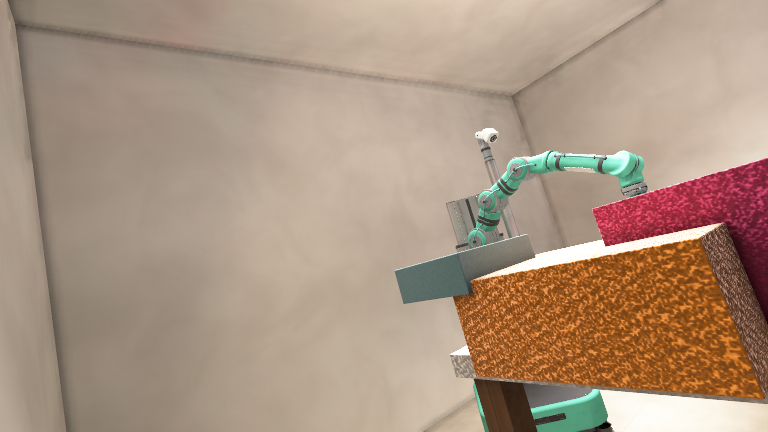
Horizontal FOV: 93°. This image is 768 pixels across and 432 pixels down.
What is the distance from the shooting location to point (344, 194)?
227.0 centimetres

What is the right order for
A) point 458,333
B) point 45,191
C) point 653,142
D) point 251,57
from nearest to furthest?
point 45,191
point 251,57
point 458,333
point 653,142

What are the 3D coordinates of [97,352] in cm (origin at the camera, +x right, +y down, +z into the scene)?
(-110.3, 52.5, 140.8)

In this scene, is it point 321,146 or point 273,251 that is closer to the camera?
point 273,251

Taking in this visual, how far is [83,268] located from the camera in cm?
145.5

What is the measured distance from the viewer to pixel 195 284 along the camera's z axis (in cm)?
166.4

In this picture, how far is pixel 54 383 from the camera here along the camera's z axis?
1214mm

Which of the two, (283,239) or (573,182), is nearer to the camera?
(283,239)

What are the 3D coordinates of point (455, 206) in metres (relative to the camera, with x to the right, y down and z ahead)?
(0.384, -0.051, 1.964)

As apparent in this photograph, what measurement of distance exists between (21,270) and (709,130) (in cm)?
378.9

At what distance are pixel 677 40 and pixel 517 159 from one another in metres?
2.29

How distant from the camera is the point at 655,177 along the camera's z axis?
2.92 meters

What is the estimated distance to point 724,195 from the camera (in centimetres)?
44.0

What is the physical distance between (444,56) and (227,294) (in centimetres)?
219.4

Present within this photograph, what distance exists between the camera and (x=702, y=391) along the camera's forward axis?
1.254 feet

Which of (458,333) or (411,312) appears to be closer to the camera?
(411,312)

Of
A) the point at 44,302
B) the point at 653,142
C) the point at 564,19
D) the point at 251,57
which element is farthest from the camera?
the point at 653,142

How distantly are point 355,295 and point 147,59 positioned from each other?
162.7 centimetres

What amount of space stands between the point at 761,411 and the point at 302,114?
8.502ft

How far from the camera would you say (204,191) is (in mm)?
1800

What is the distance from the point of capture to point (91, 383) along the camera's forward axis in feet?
4.51

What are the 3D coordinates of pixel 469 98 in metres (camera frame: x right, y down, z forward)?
(0.785, -1.079, 3.360)

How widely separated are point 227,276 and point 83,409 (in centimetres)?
68.4
